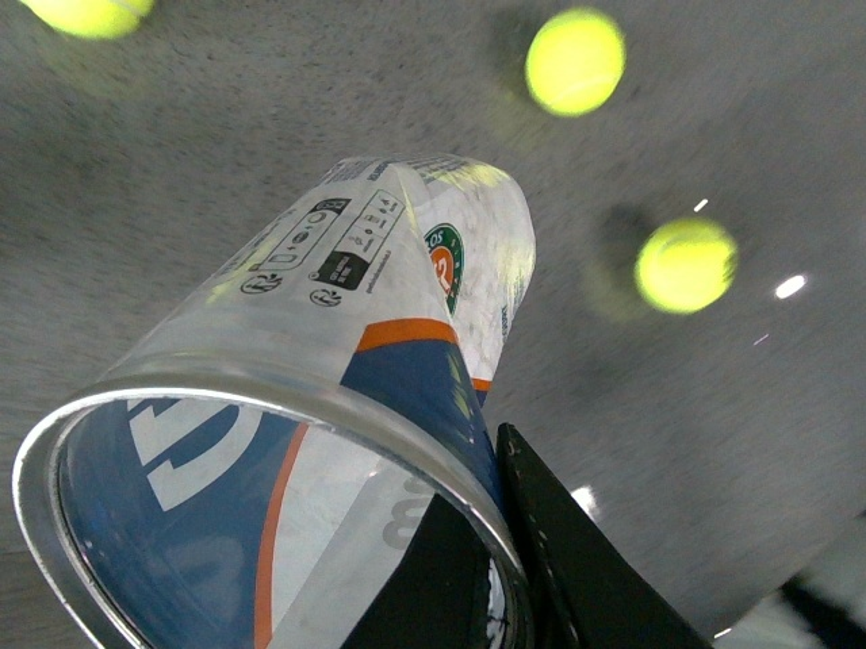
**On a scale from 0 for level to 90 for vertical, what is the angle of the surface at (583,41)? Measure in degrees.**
36

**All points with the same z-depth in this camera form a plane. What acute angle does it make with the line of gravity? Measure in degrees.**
68

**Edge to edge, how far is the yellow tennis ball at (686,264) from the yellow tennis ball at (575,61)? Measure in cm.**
9.5

